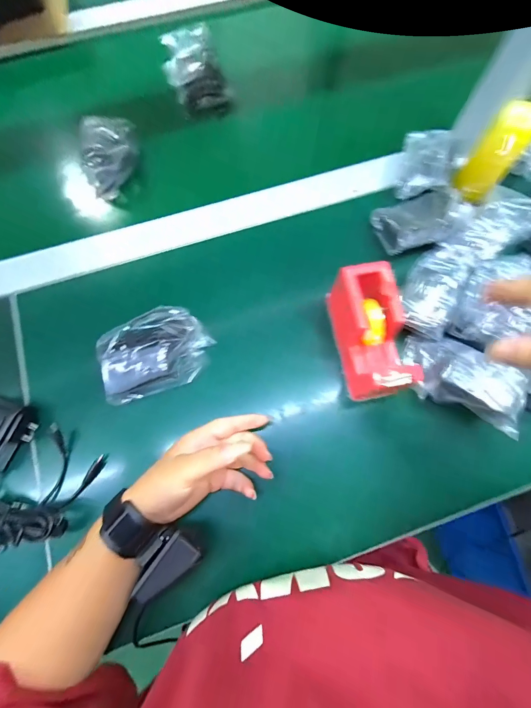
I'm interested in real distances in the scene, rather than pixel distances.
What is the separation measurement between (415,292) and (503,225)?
0.476ft

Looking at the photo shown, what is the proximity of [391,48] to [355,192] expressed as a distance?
25.3 centimetres

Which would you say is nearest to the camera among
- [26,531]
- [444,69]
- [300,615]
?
[300,615]

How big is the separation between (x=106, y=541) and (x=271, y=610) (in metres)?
0.144

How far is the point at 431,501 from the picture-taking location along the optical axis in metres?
0.338

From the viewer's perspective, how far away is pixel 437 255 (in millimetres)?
371

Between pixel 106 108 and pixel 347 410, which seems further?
pixel 106 108

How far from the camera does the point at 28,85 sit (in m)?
0.566

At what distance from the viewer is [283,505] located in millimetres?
357

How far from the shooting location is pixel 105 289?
0.408 metres

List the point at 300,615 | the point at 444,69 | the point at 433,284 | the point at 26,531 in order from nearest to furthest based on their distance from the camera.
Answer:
the point at 300,615 → the point at 26,531 → the point at 433,284 → the point at 444,69

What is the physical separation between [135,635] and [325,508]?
215 mm

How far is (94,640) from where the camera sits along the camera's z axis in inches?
9.95

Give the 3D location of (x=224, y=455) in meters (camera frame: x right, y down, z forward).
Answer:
(-0.034, 0.084, 0.259)

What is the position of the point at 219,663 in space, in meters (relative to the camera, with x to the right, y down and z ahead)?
(-0.030, 0.201, 0.204)

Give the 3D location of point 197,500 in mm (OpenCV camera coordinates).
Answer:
(-67, 144, 307)

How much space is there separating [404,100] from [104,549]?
2.368 ft

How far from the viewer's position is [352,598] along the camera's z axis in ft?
0.758

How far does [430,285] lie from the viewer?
1.184 feet

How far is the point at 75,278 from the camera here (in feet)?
1.276

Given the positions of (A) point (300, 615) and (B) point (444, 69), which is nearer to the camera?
(A) point (300, 615)

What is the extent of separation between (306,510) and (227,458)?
6.02 inches

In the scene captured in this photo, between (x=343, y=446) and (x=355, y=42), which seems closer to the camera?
(x=343, y=446)
